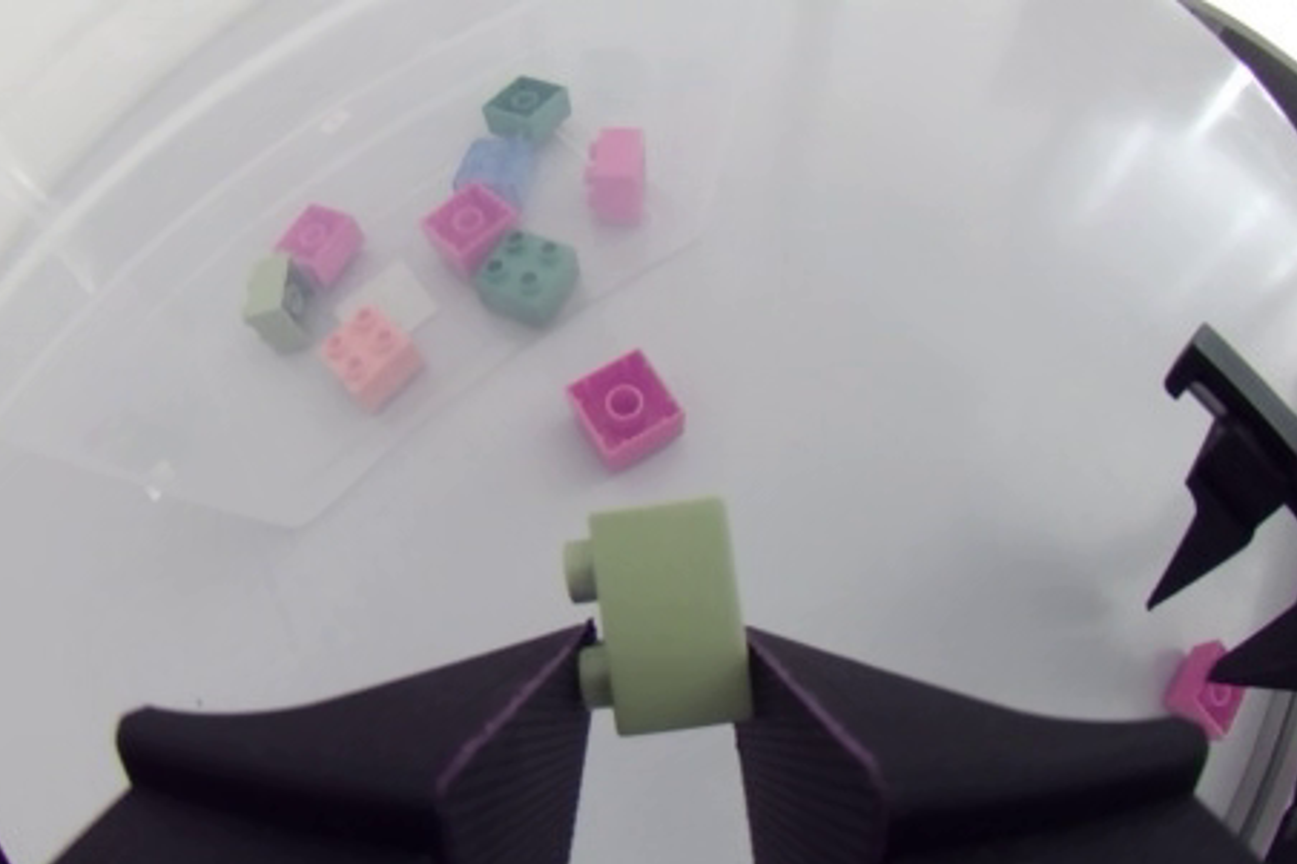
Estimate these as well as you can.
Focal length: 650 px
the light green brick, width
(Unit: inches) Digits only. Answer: 0.8
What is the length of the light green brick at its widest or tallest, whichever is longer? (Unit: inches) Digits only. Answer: 1.3
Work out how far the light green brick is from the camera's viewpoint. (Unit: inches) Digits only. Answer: 3.6
